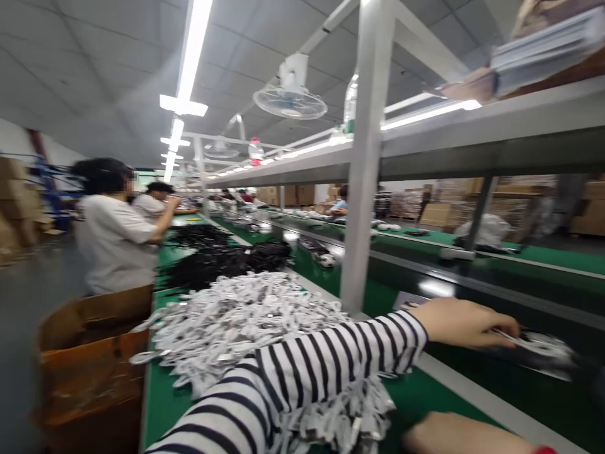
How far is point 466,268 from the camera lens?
3.212 ft

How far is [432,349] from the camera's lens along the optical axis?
333mm

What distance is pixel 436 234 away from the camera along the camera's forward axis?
3.719 feet

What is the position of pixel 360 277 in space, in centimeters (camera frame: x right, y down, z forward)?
(12.6, 14.3, 42.0)

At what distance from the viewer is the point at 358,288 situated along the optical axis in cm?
43.1

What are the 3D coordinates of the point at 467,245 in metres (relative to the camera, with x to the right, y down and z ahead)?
(0.802, 0.115, 0.895)

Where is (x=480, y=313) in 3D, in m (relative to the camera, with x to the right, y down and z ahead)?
(0.230, 0.148, 0.237)

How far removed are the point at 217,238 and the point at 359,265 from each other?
105.7 cm

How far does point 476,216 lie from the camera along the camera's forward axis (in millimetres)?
841

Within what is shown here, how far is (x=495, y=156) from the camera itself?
709 mm

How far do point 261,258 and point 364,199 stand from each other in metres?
0.491

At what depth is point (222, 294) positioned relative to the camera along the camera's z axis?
0.488 meters

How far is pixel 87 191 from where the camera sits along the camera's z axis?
1125 millimetres

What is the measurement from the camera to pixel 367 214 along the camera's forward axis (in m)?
0.369

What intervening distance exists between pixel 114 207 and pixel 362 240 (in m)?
1.153
